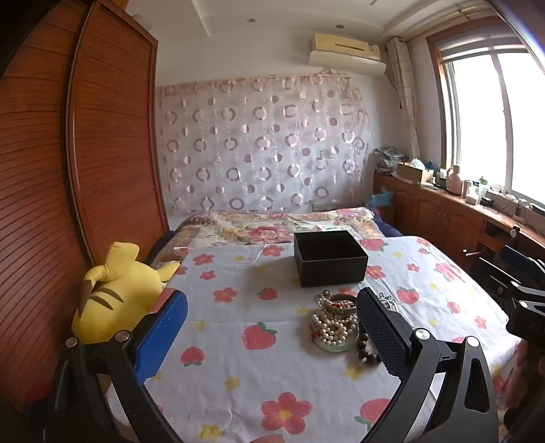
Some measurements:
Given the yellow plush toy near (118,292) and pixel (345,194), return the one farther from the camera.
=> pixel (345,194)
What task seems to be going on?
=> Sorting jewelry on a bed
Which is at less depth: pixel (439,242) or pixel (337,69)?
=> pixel (439,242)
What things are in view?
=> There is a bed with a patterned sheet, a black box, some beaded jewelry, a yellow plush toy, a curtain, an air conditioner, wooden cabinets and a window.
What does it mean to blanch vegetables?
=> Boil briefly, then cool in ice water
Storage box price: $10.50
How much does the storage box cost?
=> The storage box costs $10.50.
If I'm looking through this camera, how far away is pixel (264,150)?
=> 2.03 metres
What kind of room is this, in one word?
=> Bedroom
